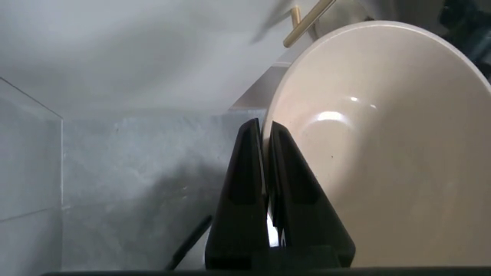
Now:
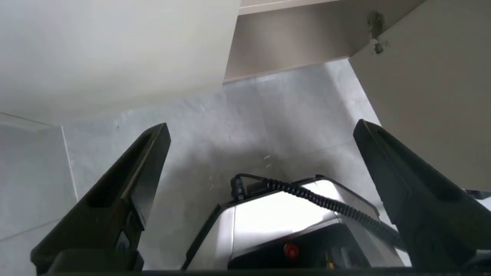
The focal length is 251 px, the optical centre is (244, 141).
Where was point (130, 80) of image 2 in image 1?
[159, 95]
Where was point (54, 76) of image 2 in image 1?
[106, 81]
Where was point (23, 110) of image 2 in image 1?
[53, 101]
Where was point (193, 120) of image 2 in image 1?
[189, 136]
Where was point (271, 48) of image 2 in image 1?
[269, 88]
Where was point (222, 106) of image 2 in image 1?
[217, 128]
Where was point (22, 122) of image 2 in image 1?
[40, 110]
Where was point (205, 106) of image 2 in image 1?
[201, 126]
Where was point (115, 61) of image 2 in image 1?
[161, 80]
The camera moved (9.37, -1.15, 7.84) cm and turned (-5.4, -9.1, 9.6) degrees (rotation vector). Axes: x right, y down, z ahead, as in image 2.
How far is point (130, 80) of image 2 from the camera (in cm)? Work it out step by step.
Match in image 1: (159, 95)
Lens distortion: small
Corrected for the turn = (159, 95) rotated by (5.4, 9.1, -9.6) degrees = (192, 84)
Parallax in x = 192 - 130 = 62 px
Pixels from centre = 192 - 244 = -52 px
Depth = (focal length * move right - pixels from centre * move ahead) / parallax = (251 * 9.37 - (-52) * 7.84) / 62 = (2351.87 - (-407.68)) / 62 = 2759.55 / 62 = 44.5 cm
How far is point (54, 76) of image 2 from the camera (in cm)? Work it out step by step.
Match in image 1: (106, 81)
Lens distortion: small
Corrected for the turn = (106, 81) rotated by (5.4, 9.1, -9.6) degrees = (142, 81)
Parallax in x = 142 - 54 = 88 px
Pixels from centre = 142 - 244 = -102 px
Depth = (focal length * move right - pixels from centre * move ahead) / parallax = (251 * 9.37 - (-102) * 7.84) / 88 = (2351.87 - (-799.68)) / 88 = 3151.55 / 88 = 35.8 cm
